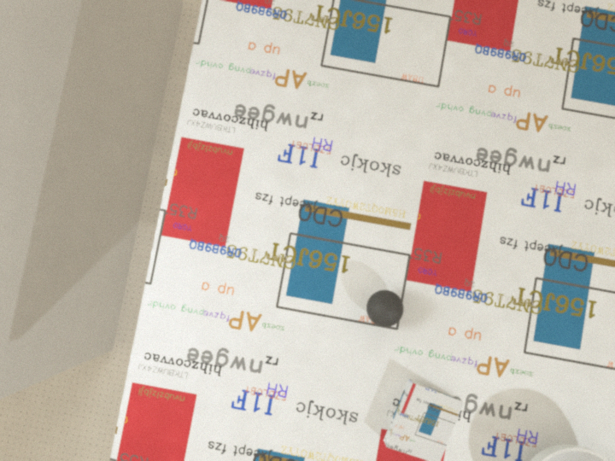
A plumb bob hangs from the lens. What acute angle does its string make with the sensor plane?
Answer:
About 86 degrees.
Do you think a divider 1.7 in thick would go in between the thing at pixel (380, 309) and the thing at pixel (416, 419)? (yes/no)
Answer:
Yes.
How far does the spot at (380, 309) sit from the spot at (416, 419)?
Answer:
About 5.4 in.
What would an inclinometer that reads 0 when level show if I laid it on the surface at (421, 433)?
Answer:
About 20 degrees.
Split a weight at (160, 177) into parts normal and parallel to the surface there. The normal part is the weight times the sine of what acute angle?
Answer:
About 90 degrees.
